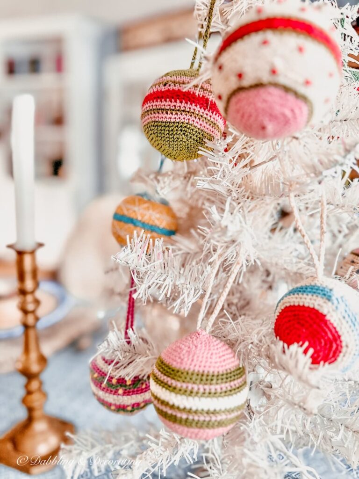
the ornament hanging loop located at (306,238) depth value: 21.1 in
the pink hanging cord located at (130,310) depth value: 26.1 in
the white taper candle located at (24,169) depth value: 28.4 in
the white taper candle located at (24,169) measured width: 0.9 in
the ornament hanging loop located at (306,238) width: 0.8 in
the white taper candle located at (24,169) longest visible dimension: 7.1 in
the pink hanging cord located at (130,310) major axis length: 3.0 in
